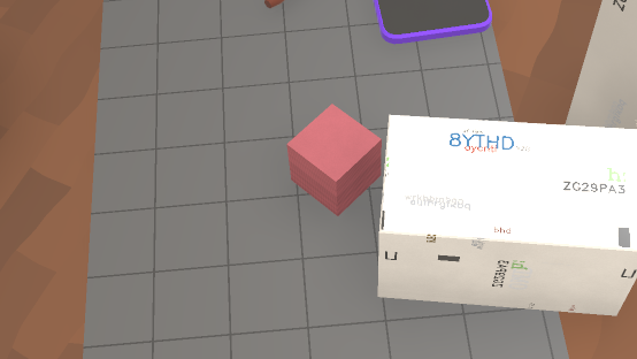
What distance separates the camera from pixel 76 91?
0.59 meters

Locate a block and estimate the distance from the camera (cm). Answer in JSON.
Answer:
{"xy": [335, 159], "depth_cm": 51.3}

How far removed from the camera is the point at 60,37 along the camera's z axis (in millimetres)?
619

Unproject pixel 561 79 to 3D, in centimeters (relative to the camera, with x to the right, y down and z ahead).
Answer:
(14.8, -6.1, 58.2)

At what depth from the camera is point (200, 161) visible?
56.1cm

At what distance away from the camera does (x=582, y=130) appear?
1.554 feet

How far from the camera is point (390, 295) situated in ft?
1.66

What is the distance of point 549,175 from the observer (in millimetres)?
460

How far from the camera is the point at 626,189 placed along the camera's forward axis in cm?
45.4

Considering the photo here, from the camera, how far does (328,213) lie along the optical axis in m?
0.54
